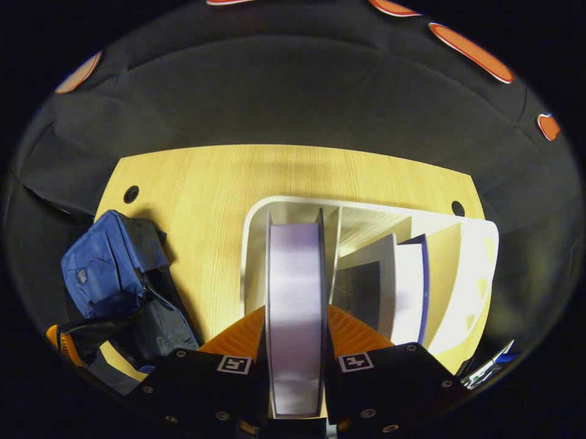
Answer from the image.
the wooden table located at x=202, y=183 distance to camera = 38.8 cm
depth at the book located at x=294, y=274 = 12.1 cm
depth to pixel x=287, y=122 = 31.6 cm
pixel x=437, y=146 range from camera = 30.0 cm
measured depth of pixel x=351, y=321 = 10.8 cm
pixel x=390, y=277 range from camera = 11.7 cm
